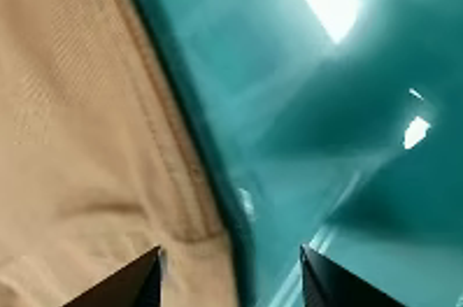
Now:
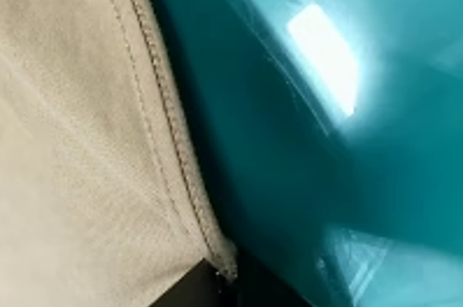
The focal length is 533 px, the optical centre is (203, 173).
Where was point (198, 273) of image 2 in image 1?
on the gripper
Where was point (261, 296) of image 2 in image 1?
on the gripper
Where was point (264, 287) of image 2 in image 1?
on the gripper
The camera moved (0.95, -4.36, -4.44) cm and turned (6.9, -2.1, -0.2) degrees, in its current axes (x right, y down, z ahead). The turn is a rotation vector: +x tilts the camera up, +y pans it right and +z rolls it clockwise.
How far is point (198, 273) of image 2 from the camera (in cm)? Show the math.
Match in image 1: it moves with the camera, so can't triangulate
Depth by eye ≈ 16.6 cm
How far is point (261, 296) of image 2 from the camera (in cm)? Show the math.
Match in image 1: it moves with the camera, so can't triangulate
Depth by eye ≈ 15.0 cm
